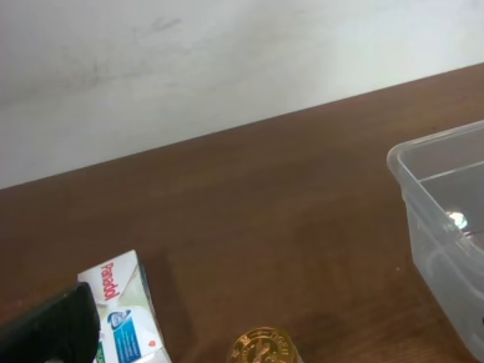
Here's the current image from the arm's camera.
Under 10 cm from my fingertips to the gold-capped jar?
no
